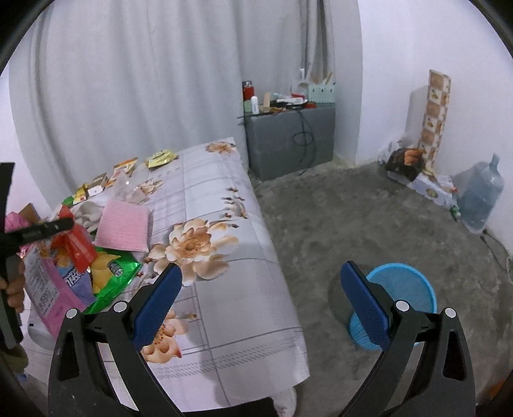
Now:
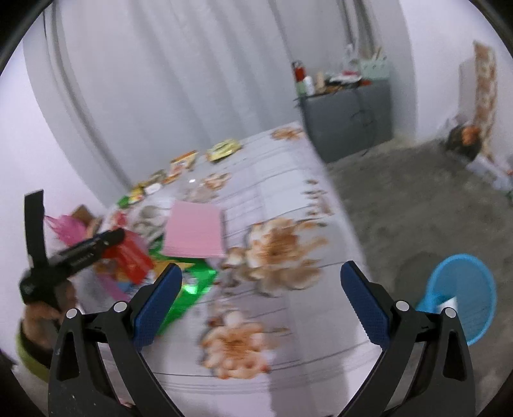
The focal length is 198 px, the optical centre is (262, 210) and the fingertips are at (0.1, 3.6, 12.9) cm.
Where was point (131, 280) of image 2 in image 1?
[75, 267]
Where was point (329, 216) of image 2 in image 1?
[243, 219]
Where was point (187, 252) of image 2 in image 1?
[116, 245]
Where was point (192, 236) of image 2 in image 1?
[120, 231]
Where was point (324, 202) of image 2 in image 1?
[239, 207]
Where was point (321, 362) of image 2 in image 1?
[226, 348]
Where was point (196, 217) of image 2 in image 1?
[126, 215]
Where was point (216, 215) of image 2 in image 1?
[144, 215]
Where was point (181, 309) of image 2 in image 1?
[107, 297]
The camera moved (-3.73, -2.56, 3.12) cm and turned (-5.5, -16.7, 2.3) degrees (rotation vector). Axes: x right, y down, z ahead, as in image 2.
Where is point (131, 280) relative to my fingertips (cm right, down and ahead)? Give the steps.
Same point in image 1: (75, 267)
Lens distortion: too large to triangulate
Depth ~ 22.7 cm
Right of the camera ~ -18.9 cm
Down from the camera ~ 10.1 cm
Offset = (right, down, depth) - fingertips = (-18.9, 10.1, 22.7) - (0.1, 3.6, 12.9) = (-19.0, 6.5, 9.8) cm
If I closed now, would that point be between the fingertips? no
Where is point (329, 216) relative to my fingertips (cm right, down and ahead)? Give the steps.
Same point in image 1: (243, 219)
Lens distortion: too large to triangulate
Depth ~ 27.8 cm
Right of the camera ~ 9.9 cm
Down from the camera ~ 0.8 cm
Offset = (right, down, depth) - fingertips = (9.9, 0.8, 27.8) - (0.1, 3.6, 12.9) = (9.8, -2.8, 14.9) cm
If I closed now, would that point be between the fingertips? no
